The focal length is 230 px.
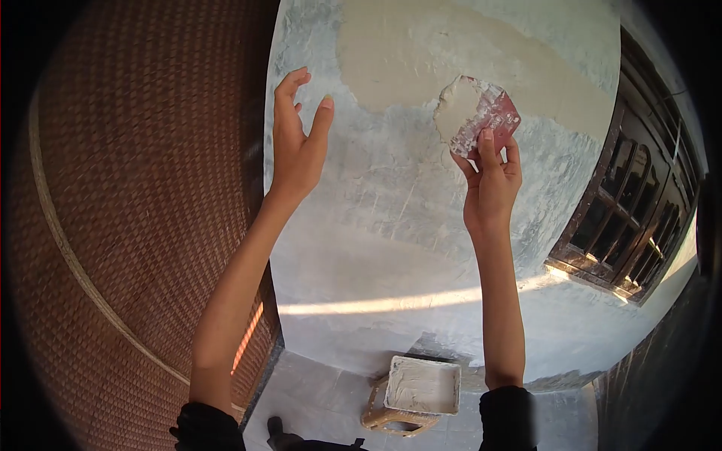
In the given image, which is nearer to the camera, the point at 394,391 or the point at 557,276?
the point at 557,276

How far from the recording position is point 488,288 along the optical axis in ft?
0.830

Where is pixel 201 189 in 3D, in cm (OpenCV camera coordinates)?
(-42.8, -11.1, 50.7)

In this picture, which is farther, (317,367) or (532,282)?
(317,367)

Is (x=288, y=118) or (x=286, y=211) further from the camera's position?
(x=286, y=211)

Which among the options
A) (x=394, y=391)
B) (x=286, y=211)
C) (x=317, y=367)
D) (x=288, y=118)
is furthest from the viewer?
(x=317, y=367)

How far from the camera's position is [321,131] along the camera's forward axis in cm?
22.0

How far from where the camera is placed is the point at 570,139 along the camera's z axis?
14.14 inches

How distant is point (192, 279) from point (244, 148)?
1.440 ft

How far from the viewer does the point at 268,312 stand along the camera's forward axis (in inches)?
48.58

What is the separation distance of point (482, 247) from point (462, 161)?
106 mm

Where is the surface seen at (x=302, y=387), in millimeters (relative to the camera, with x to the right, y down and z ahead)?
(-357, 961, 1147)

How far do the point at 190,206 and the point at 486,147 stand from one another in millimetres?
636

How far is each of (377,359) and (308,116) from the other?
4.071ft

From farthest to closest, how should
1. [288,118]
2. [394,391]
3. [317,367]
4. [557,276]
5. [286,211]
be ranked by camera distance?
[317,367]
[394,391]
[557,276]
[286,211]
[288,118]

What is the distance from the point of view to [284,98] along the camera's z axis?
20.0 centimetres

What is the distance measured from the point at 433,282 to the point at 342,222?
0.354 m

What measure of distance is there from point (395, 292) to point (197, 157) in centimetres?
74.7

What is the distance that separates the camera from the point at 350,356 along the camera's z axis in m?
1.223

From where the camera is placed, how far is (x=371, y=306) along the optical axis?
2.840 feet

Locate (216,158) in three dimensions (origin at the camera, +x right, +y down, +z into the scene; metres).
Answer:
(-0.401, -0.204, 0.529)

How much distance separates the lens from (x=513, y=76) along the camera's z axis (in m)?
0.336

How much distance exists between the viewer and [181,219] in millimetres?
456
